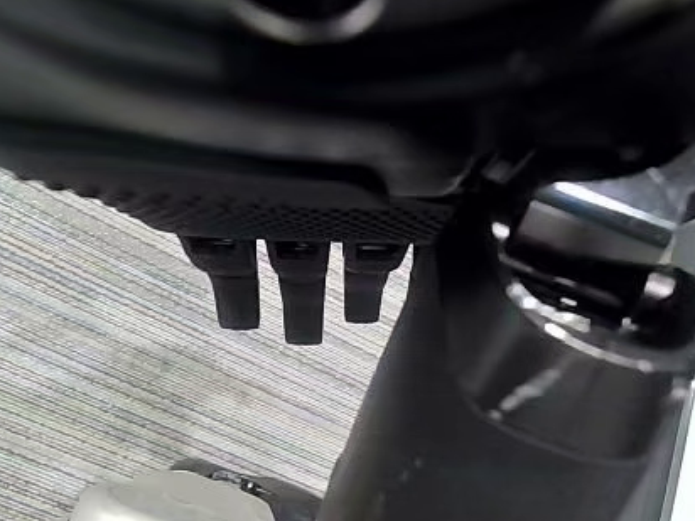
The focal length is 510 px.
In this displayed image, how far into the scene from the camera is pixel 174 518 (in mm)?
230

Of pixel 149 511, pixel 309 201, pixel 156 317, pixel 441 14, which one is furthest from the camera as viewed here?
pixel 156 317

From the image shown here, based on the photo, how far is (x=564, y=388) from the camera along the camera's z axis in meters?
0.06

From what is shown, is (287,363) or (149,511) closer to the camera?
(149,511)

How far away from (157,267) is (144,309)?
4.4 cm

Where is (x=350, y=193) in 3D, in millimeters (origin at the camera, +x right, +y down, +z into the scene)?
(0, -9, 68)

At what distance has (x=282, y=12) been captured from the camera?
5.0 cm

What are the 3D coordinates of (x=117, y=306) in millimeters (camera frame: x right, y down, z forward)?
(-220, 45, 493)

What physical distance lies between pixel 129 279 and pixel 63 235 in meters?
0.07

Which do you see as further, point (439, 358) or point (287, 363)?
point (287, 363)

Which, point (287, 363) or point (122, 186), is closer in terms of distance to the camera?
point (122, 186)

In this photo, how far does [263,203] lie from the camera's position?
0.07 meters

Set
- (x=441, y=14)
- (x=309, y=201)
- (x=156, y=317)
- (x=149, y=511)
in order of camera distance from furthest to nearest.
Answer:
(x=156, y=317)
(x=149, y=511)
(x=309, y=201)
(x=441, y=14)

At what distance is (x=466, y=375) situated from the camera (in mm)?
63

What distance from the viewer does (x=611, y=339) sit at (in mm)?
59

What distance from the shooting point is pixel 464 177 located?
6.5 centimetres

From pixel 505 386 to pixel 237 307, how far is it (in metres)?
0.10

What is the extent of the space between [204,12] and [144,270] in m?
0.50

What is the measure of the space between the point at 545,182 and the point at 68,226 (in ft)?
1.73

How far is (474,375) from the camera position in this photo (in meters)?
0.06

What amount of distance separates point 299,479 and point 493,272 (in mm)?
496

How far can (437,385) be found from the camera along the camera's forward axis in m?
0.07

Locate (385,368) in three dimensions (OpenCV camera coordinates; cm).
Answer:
(0.6, 1.7, 7.9)
